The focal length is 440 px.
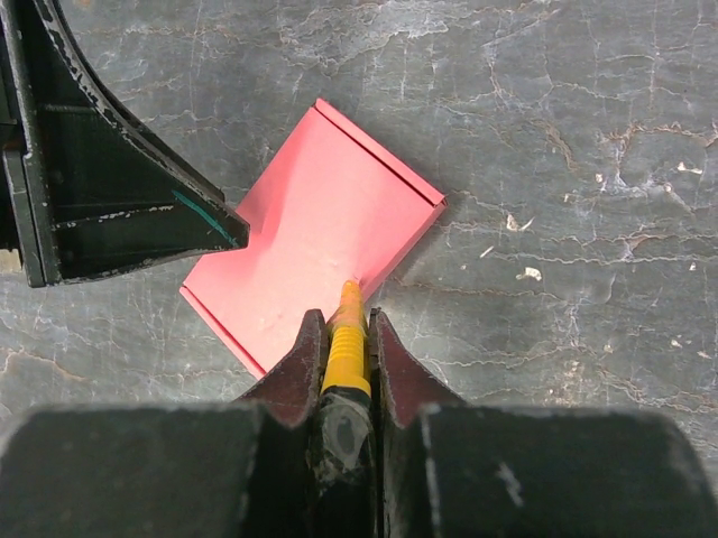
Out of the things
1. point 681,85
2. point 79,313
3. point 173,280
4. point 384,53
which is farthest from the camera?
point 79,313

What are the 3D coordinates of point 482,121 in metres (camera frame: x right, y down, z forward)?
(0.061, -0.072, 0.213)

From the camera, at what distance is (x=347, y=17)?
239mm

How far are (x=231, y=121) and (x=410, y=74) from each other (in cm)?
11.0

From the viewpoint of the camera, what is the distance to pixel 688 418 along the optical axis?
0.599 ft

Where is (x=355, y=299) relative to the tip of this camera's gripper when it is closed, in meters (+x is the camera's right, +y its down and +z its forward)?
(0.002, -0.007, 0.008)

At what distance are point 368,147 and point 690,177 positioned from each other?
139mm

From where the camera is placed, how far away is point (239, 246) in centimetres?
20.3

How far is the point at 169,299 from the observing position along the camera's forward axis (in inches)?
10.93

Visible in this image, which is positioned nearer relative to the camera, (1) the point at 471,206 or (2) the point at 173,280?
(1) the point at 471,206

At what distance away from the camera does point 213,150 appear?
0.27 metres

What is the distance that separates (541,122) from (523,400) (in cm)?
13.1

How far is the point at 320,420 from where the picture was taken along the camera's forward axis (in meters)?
0.08

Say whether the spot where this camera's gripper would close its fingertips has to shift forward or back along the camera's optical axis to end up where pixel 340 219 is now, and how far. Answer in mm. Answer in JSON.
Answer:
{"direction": "forward", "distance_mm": 59}

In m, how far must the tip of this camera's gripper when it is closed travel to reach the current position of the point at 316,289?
0.06

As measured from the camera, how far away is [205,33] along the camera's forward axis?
27.1 cm

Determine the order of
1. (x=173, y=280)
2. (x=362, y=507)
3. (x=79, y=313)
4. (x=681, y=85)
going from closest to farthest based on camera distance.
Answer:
1. (x=362, y=507)
2. (x=681, y=85)
3. (x=173, y=280)
4. (x=79, y=313)

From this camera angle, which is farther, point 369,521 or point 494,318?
point 494,318

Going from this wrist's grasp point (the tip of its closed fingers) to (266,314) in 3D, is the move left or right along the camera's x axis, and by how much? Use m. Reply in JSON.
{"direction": "left", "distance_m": 0.043}

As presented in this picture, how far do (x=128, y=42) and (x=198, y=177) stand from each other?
0.14 meters

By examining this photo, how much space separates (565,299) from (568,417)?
184 mm

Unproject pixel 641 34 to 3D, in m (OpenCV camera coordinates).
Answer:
(0.125, -0.104, 0.191)

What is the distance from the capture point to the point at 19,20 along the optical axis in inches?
4.82

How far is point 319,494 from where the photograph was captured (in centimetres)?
7.1

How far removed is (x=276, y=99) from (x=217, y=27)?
0.218 feet

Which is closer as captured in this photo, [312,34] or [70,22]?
[312,34]

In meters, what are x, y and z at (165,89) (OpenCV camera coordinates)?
(-0.124, -0.117, 0.281)
